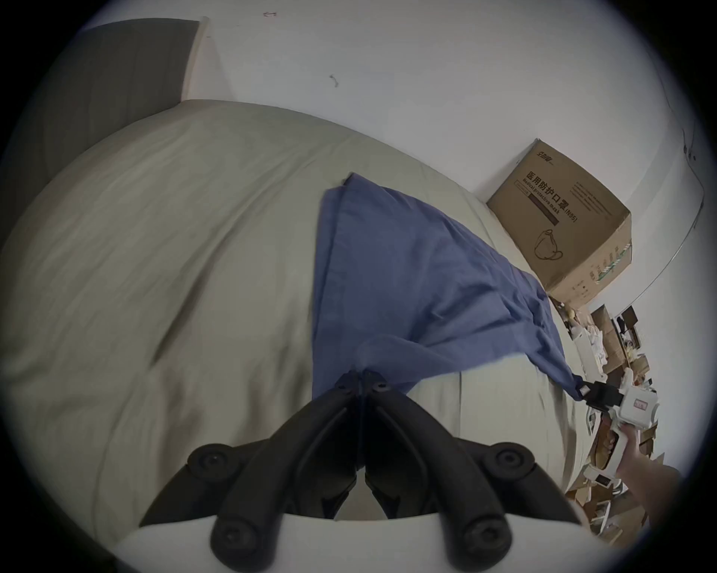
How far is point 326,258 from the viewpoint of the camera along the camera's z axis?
0.208 metres

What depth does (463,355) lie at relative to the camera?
0.686 feet

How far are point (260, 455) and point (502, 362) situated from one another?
300 mm

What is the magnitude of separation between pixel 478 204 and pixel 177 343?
102.5 centimetres

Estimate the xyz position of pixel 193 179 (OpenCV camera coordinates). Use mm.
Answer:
(-208, -137, 191)

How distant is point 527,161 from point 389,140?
28.03 inches

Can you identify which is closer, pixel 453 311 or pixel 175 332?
pixel 175 332

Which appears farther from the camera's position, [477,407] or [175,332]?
[477,407]

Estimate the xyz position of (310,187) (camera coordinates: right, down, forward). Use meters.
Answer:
(-0.068, -0.142, 0.275)

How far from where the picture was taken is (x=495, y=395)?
19.8 cm

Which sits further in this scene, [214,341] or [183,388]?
[214,341]

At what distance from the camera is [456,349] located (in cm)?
20.8

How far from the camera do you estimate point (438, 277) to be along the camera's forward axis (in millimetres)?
264

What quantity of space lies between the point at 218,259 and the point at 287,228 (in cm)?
8.0

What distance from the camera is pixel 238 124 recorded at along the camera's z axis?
34.4 cm

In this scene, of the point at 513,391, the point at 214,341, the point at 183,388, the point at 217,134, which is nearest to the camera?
the point at 183,388

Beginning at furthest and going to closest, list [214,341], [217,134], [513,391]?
1. [217,134]
2. [513,391]
3. [214,341]

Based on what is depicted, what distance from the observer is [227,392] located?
10.5cm

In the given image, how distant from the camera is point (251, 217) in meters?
0.196

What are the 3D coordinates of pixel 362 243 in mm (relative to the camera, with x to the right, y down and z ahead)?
(5, -50, 239)

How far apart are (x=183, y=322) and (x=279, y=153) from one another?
1.074 ft

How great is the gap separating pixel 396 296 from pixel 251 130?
1.522ft

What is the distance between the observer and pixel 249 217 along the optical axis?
194 millimetres
